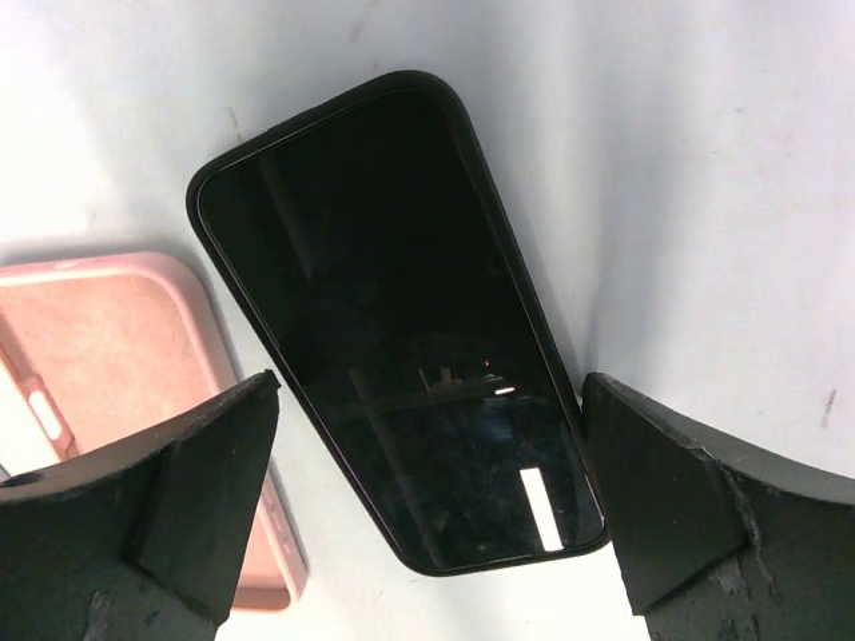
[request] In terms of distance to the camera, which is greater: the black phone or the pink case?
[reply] My answer is the pink case.
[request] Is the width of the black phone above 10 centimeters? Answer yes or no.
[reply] no
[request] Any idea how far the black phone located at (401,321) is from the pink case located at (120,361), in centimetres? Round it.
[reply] Best guess: 10 centimeters.
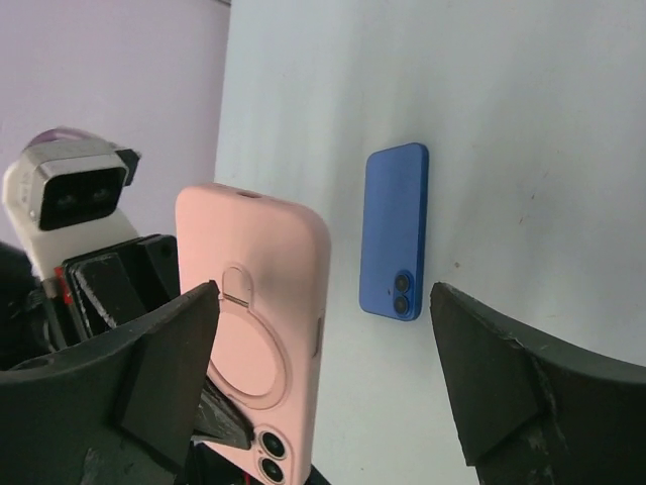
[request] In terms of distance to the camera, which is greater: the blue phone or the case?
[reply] My answer is the blue phone.
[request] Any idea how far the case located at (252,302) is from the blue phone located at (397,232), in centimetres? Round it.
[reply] Best guess: 20 centimeters.
